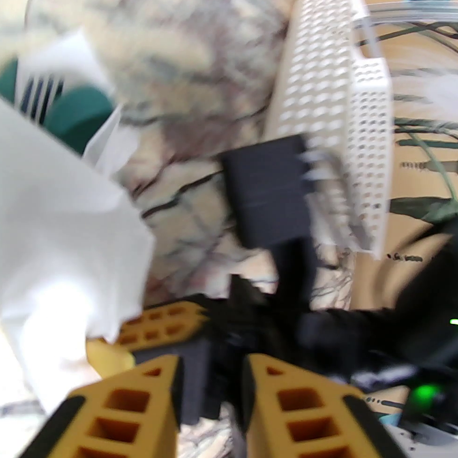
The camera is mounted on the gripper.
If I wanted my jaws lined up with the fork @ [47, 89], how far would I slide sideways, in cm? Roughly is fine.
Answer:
Left by 7 cm.
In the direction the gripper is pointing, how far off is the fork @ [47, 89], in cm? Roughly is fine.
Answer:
8 cm.
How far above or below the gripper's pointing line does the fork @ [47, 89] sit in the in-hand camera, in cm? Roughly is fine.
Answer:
Up by 8 cm.
